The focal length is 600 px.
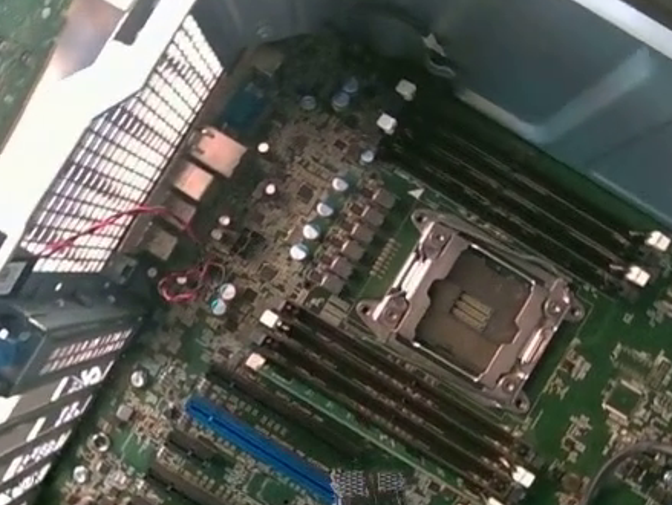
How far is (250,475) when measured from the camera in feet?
1.029

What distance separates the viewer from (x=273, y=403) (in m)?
0.303

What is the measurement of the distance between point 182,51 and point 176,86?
16 mm

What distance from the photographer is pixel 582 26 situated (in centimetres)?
19.8

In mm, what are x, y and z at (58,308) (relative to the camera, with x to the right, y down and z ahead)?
(-109, 22, 238)

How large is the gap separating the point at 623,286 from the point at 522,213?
0.201 feet

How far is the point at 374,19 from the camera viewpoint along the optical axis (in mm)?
278

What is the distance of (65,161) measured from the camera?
170 millimetres

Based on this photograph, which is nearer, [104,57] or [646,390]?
[104,57]

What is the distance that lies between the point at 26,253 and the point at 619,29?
7.46 inches

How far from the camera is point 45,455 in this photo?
0.292 metres

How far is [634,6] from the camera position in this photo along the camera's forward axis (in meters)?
0.169

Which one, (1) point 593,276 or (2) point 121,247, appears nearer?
(2) point 121,247

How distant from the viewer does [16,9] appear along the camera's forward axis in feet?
0.924

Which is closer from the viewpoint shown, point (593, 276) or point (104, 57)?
point (104, 57)

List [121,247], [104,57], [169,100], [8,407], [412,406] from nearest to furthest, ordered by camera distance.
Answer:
[104,57], [8,407], [169,100], [121,247], [412,406]

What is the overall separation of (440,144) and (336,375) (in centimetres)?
13.2

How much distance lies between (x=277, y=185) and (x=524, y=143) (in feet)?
0.433

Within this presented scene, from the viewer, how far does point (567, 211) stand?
0.314 meters

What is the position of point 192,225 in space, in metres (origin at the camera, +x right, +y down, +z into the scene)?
(-0.075, -0.014, 0.317)

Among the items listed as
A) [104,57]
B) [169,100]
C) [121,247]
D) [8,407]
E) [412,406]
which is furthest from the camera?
[412,406]

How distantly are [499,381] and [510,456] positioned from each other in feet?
0.128

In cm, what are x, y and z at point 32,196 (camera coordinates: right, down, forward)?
(-8.5, -1.6, 16.9)
